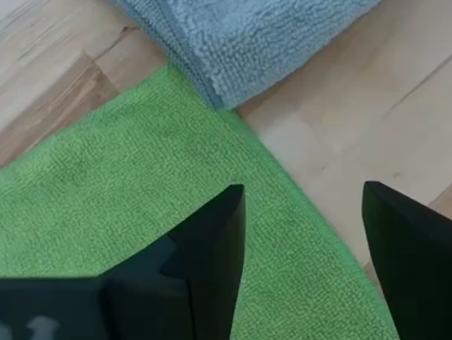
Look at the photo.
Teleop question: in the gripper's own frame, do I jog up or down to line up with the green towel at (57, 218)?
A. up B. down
B
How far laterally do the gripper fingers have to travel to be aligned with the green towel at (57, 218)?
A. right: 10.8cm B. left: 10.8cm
B
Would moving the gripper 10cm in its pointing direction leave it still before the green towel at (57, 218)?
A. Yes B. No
B
